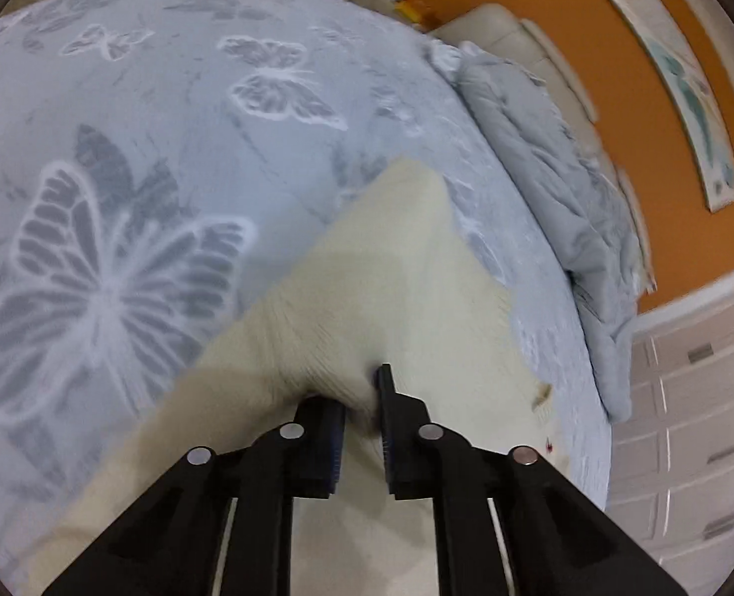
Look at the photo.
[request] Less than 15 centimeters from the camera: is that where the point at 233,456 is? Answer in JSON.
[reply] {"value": true}
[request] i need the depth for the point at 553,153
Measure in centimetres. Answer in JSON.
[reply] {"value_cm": 71.6}
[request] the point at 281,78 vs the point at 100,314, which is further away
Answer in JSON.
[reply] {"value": "point at 281,78"}
